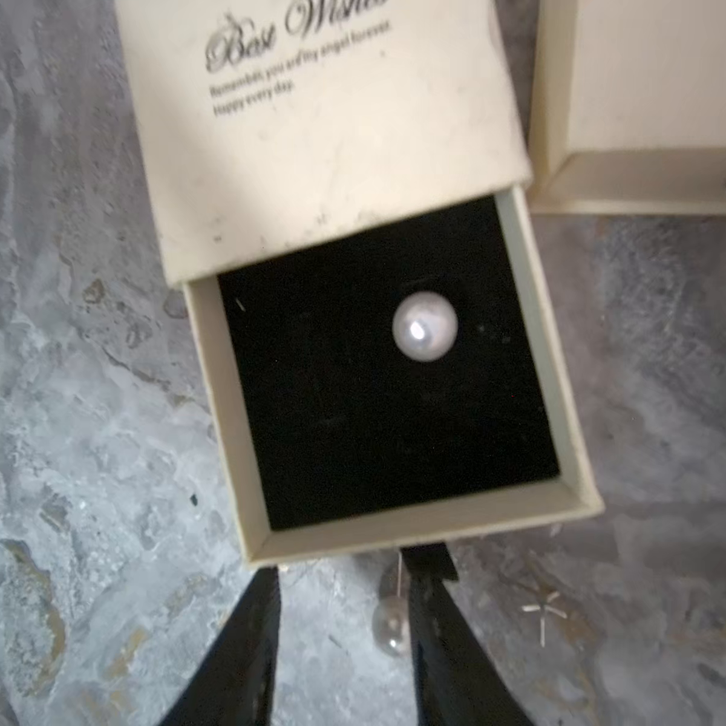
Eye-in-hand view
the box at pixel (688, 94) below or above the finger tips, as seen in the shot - above
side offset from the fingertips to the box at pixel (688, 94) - 5.8 centimetres to the right
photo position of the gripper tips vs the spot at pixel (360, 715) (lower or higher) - higher
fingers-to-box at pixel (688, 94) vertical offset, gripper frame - 9.5 centimetres up
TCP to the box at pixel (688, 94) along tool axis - 1.9 centimetres
